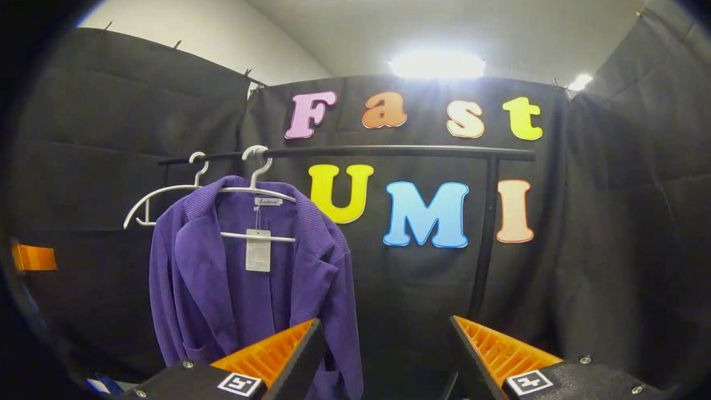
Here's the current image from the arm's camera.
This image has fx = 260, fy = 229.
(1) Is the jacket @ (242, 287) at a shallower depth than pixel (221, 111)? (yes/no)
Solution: Yes
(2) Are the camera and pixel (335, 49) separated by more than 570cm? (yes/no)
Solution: No
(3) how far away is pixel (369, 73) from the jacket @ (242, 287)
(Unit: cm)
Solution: Approx. 351cm
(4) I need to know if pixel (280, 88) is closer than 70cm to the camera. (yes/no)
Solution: No
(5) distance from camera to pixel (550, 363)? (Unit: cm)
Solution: Approx. 6cm
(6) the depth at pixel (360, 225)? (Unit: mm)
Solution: Approx. 1160mm
